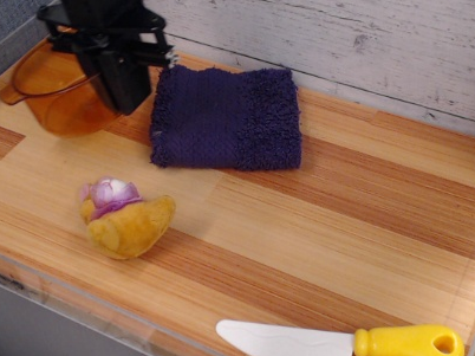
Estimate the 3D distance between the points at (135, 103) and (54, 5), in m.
0.081
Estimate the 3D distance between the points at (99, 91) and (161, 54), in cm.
6.5
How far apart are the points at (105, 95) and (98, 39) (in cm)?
3.6
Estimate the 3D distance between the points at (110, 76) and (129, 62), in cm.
1.6
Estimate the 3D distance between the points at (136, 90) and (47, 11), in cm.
7.5
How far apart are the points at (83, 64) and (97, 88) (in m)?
0.019
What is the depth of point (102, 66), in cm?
45.9
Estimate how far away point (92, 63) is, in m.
0.451
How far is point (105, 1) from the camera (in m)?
0.421
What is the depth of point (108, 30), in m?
0.423
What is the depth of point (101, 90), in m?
0.464
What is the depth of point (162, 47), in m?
0.421
